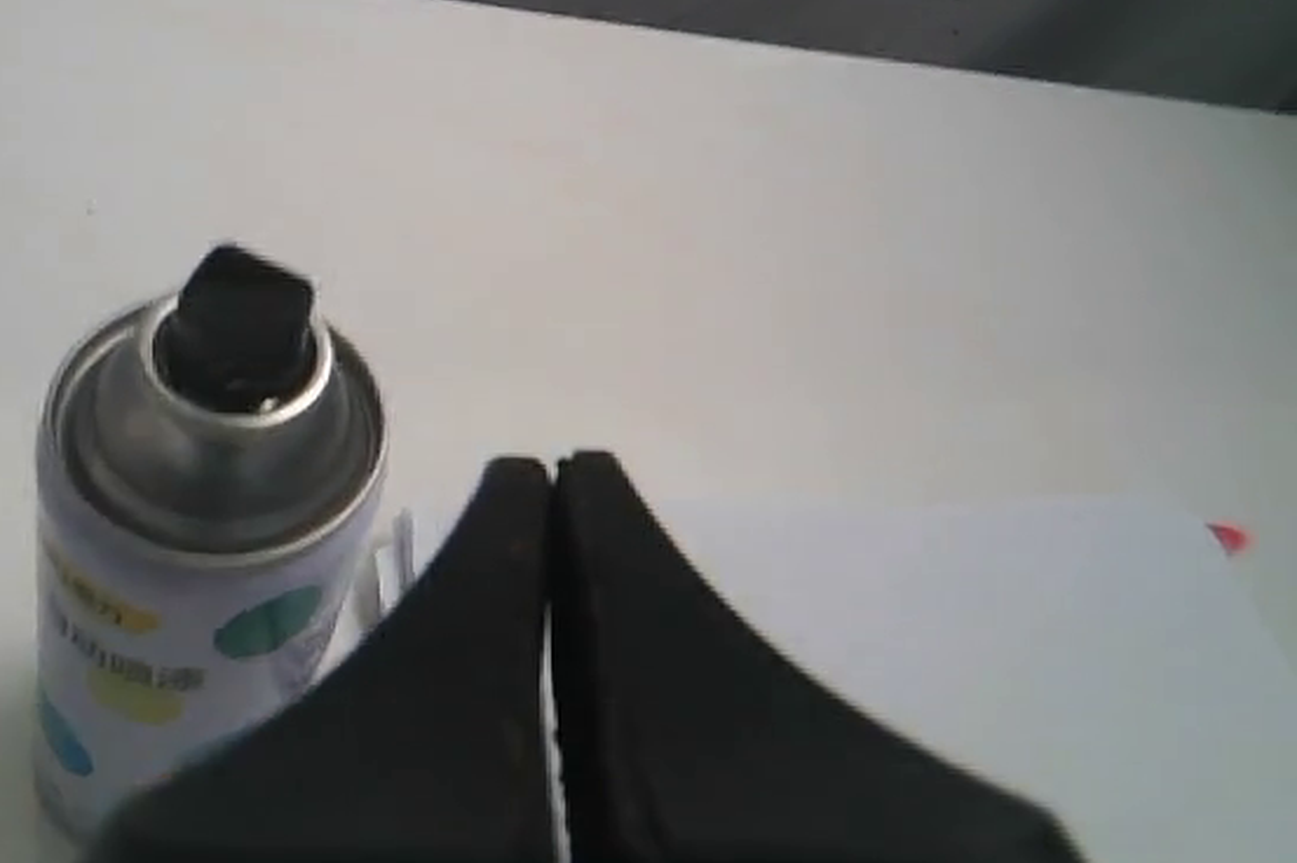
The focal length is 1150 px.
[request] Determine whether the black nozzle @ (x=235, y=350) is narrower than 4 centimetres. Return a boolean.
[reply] True
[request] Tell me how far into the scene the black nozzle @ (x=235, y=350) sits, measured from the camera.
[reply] About 18.5 centimetres.
